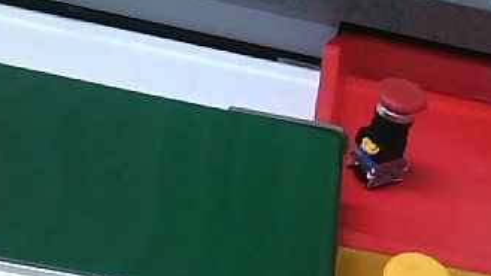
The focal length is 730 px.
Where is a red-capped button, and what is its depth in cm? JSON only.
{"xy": [403, 97], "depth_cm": 50.3}
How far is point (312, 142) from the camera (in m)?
0.459
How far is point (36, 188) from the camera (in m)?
0.387
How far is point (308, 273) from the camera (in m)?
0.378
